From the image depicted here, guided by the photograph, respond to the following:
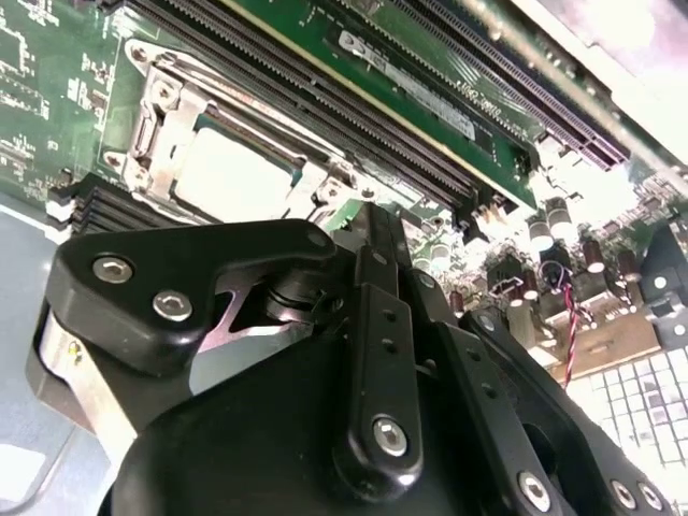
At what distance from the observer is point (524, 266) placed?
0.615 feet

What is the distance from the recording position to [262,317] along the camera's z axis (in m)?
0.110

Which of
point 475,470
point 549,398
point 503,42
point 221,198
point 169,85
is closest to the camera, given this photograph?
point 475,470

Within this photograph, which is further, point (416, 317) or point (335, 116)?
point (335, 116)

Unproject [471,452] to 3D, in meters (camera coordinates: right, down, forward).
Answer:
(0.021, 0.033, 0.070)

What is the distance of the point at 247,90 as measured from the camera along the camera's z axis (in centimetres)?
14.4

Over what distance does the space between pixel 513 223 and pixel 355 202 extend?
0.195 ft

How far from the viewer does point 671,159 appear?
0.217 ft

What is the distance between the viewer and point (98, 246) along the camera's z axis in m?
0.075

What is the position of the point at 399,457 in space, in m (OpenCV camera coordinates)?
(0.008, 0.029, 0.060)

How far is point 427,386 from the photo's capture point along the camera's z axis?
87 millimetres

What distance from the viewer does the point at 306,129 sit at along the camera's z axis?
0.152 m

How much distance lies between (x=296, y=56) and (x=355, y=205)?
61mm

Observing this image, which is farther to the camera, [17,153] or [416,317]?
[17,153]

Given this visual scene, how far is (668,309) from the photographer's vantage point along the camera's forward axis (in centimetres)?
15.7

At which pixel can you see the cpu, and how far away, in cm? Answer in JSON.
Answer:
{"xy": [232, 171], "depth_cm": 16.5}

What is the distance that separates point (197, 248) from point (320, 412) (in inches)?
1.63

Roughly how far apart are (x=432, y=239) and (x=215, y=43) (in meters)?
0.112
